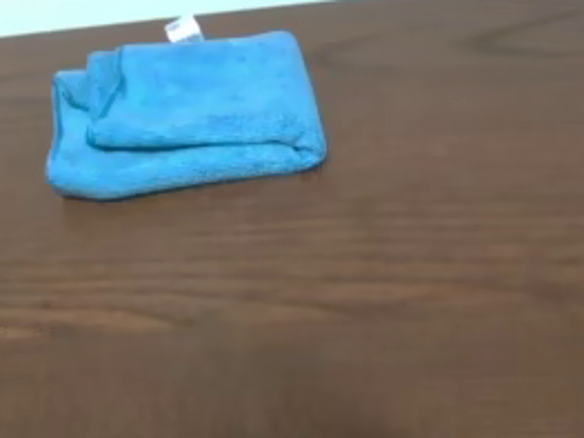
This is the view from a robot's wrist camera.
Input: To centre the cloth at pixel 180,114 in the shot, which way should the camera pan, left or right?
Output: left
Input: Of left or right, which half of the picture contains the small white tag at pixel 180,30?
Output: left
Input: Moving sideways, through which edge could the cloth at pixel 180,114 leave the frame only after the longer trip: left or right?
Output: right
